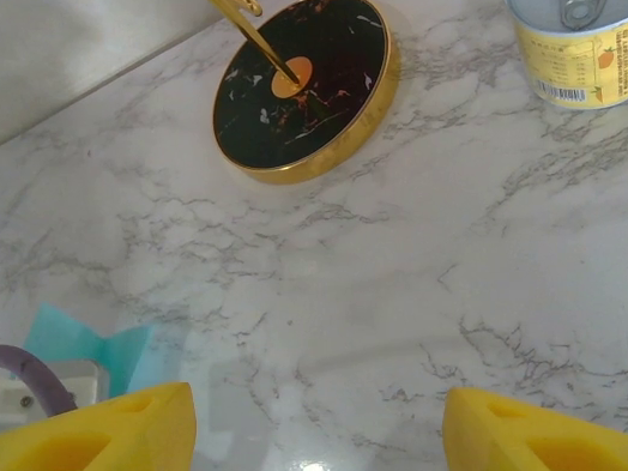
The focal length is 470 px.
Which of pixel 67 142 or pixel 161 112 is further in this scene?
pixel 67 142

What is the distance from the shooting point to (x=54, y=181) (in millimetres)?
521

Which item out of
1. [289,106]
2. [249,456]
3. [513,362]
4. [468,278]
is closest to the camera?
[513,362]

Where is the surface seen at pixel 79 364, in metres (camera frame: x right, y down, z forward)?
(-0.127, 0.070, 0.255)

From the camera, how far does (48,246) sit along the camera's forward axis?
0.480 metres

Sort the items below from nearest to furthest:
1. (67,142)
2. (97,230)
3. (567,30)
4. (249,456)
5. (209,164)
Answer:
(567,30)
(249,456)
(209,164)
(97,230)
(67,142)

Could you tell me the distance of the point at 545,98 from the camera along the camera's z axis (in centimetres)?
25.9

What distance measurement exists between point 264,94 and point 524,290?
0.760 feet

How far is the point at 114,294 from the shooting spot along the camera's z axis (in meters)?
0.399

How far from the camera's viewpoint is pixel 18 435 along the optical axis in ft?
0.230

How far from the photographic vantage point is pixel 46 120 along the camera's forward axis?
58.6cm

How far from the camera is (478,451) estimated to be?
0.075m

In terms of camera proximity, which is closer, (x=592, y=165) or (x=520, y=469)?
(x=520, y=469)

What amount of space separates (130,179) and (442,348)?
333 millimetres

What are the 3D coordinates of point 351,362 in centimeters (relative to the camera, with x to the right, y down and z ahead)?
(2.1, 7.2, 26.9)

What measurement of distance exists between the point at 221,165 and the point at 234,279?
4.05 inches

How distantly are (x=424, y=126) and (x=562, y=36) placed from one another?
0.103 m

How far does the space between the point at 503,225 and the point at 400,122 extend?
100 millimetres

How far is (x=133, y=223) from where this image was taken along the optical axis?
42.0cm

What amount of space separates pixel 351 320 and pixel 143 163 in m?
0.274

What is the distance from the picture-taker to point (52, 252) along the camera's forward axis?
0.473 m

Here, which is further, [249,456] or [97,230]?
[97,230]

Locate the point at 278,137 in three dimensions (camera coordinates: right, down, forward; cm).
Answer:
(-2.5, -6.9, 33.3)
